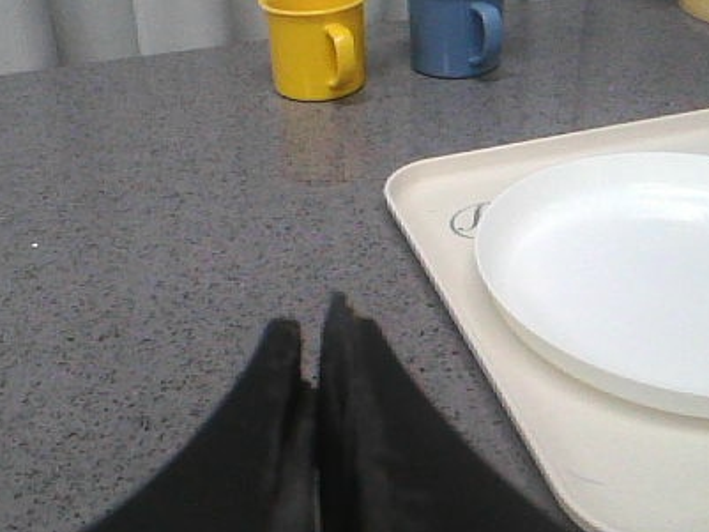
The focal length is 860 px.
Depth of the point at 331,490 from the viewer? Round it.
About 10 centimeters.

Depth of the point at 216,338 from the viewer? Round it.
About 39 centimeters.

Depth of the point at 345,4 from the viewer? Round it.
About 61 centimeters.

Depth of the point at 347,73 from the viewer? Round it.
About 58 centimeters.

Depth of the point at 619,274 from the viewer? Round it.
About 41 centimeters.

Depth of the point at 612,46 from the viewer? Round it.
About 65 centimeters.

